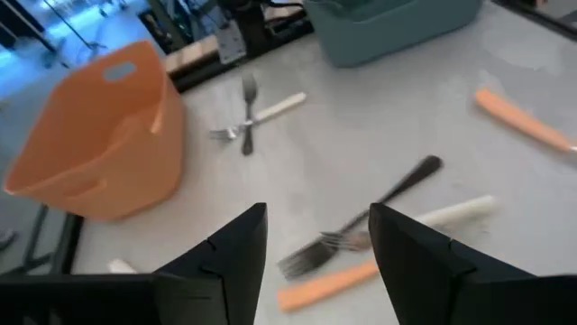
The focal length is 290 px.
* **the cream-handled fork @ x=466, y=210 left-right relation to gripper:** Right.
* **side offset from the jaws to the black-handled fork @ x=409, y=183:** 0.121 meters right.
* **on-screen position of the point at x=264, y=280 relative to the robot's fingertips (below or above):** Below.
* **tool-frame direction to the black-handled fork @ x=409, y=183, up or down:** Down.
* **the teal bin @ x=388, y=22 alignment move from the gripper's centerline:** 0.124 meters right / 0.105 meters up.
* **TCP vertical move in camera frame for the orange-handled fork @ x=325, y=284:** Down.
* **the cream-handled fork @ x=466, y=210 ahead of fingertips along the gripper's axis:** 0.156 meters.
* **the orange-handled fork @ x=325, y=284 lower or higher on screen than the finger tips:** Lower.
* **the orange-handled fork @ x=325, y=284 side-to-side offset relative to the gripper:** 0.023 meters right.
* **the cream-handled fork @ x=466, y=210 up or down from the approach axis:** Down.
